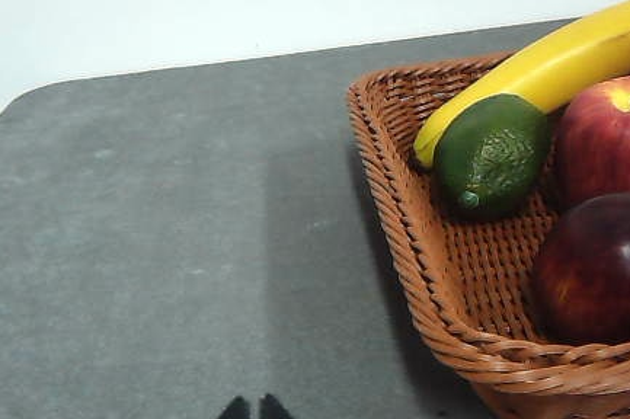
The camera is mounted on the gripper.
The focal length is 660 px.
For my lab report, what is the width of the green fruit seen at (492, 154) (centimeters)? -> 5.2 centimeters
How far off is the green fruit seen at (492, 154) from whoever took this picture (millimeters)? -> 332 millimeters
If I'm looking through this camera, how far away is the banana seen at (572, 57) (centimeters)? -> 37.6 centimeters
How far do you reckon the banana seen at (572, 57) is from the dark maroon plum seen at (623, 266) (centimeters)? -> 18.5 centimeters
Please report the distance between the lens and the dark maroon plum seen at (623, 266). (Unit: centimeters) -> 24.0 centimeters
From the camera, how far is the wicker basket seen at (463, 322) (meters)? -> 0.221 meters
